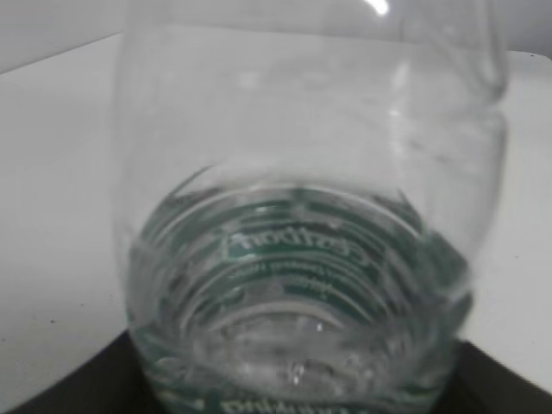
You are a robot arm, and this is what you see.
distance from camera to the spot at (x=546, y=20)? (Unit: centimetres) 57.2
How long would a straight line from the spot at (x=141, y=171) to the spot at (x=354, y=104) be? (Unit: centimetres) 21.1
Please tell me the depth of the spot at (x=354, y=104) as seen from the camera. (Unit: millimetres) 400
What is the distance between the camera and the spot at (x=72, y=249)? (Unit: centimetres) 21.5
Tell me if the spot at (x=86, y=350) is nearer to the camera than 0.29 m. yes
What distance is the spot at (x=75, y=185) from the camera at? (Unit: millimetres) 266
